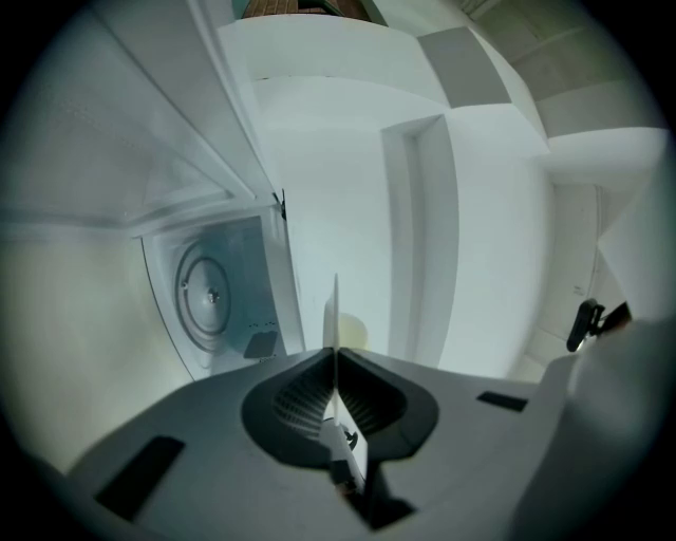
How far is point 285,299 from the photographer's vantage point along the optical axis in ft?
0.689

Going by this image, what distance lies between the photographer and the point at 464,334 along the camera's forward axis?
51.0cm

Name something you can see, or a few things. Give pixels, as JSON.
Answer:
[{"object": "round turntable", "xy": [208, 299]}]

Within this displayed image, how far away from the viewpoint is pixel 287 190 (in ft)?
1.434

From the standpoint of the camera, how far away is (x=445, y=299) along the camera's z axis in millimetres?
487

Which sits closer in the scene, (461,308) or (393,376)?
(393,376)

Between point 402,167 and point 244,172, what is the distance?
0.577m

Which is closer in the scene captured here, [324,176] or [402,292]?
[324,176]

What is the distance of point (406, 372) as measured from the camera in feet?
0.207

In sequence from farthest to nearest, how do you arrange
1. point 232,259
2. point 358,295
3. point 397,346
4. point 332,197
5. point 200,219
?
point 397,346, point 358,295, point 332,197, point 232,259, point 200,219

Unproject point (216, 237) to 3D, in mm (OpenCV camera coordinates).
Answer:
(-298, -80, 330)

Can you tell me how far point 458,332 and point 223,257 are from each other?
819 millimetres

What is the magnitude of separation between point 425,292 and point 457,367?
1.368ft

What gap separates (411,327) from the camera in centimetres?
64.3

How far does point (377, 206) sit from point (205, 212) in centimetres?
47.8

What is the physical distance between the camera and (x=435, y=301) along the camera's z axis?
534 mm

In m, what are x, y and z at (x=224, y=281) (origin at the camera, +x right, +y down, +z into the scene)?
(-0.286, 0.030, 0.351)

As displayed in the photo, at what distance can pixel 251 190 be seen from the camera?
0.124 metres
